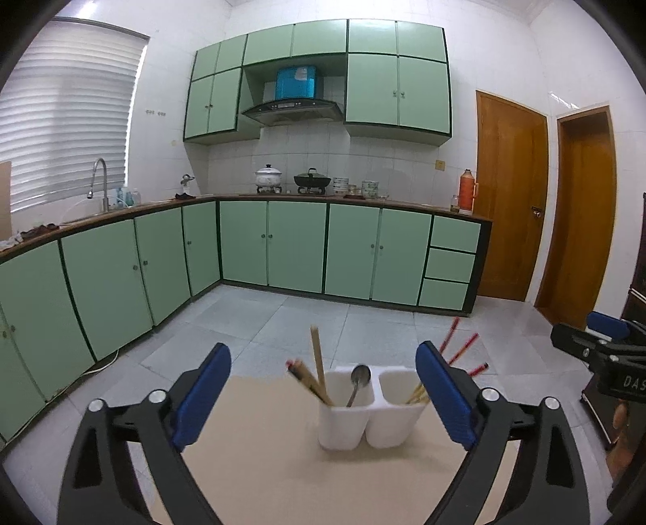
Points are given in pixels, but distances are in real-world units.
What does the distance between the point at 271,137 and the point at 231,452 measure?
244.6cm

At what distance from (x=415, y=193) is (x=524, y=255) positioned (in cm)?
133.5

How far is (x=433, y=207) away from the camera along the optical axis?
66.77 inches

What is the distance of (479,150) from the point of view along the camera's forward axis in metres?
1.699

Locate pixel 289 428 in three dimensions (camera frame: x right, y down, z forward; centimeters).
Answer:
(-5.6, 25.3, 35.0)

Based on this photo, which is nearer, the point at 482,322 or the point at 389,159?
the point at 482,322

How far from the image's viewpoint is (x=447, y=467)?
0.260 meters

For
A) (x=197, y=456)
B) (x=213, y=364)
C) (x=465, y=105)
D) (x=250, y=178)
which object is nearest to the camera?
(x=213, y=364)

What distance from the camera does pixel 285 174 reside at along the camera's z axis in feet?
7.202

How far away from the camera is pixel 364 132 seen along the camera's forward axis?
1.748 m

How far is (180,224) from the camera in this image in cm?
148.4

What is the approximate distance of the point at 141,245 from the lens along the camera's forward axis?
3.720 feet

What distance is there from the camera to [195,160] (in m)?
2.102

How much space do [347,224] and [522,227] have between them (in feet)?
5.869

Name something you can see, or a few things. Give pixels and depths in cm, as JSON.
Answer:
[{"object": "tiled floor", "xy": [323, 320], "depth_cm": 166.1}, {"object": "beige table", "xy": [263, 464], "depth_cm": 27.7}, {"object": "metal spoon", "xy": [358, 381], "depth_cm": 32.4}, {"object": "white two-compartment utensil holder", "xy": [369, 419], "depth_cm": 28.4}]

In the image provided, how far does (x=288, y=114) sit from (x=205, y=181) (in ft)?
3.911

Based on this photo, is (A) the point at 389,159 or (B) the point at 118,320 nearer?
(B) the point at 118,320

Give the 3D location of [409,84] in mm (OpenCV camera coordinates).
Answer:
(626, -1376, 1315)
